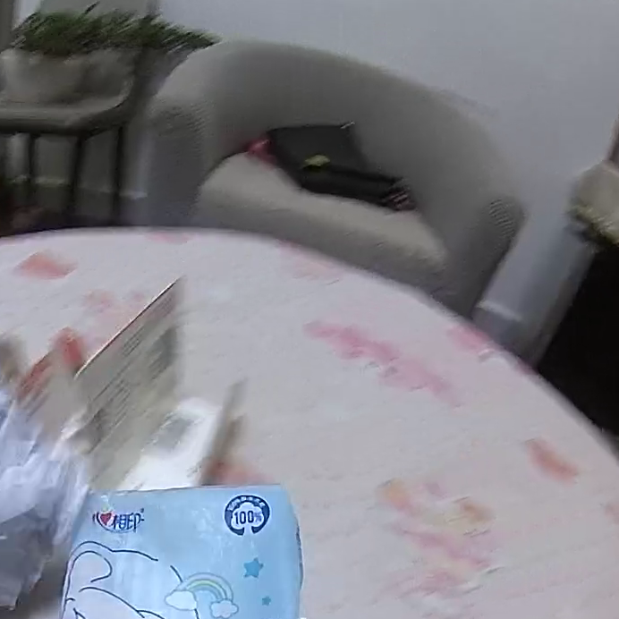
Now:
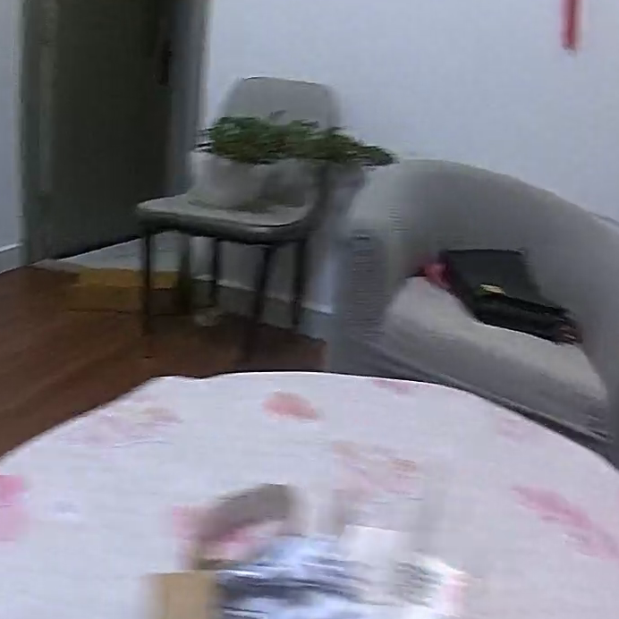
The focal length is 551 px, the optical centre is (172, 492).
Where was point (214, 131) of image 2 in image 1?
[25, 29]
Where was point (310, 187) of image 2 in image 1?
[127, 76]
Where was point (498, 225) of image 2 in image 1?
[327, 101]
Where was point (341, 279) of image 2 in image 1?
[154, 160]
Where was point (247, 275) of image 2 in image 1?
[62, 169]
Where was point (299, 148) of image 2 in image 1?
[113, 37]
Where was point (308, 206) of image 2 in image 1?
[124, 94]
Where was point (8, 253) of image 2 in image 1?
out of view
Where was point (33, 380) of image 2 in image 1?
out of view
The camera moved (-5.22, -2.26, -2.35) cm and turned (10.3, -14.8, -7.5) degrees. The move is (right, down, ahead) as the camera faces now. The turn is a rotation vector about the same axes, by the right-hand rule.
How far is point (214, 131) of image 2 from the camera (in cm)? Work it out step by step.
Same point in image 1: (25, 29)
Lens distortion: too large to triangulate
Depth ≈ 112.6 cm
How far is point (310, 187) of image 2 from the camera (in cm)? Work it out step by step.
Same point in image 1: (127, 76)
Lens distortion: too large to triangulate
Depth ≈ 130.4 cm
